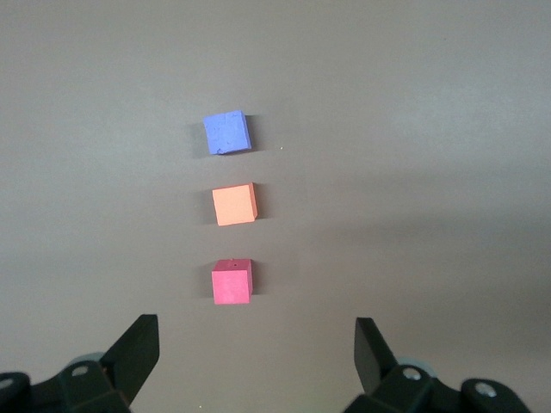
The pinkish-red cube @ x=232, y=283 within 30cm of the fingers' ends?
No.
Is the purple-blue cube @ x=227, y=133 beyond where the jaws end up after a 20cm advance along their pointing direction?
Yes.
the 3d offset from hand to the orange block @ x=234, y=206 in hand frame
[centimetres] Digits only. Positive means left and up and forward.
6.0, 3.6, 37.8
What's the planar correction from the current tool axis to the purple-blue cube @ x=227, y=133, in centimetres? Digits only. Count left and up as positive.
6.9, 14.9
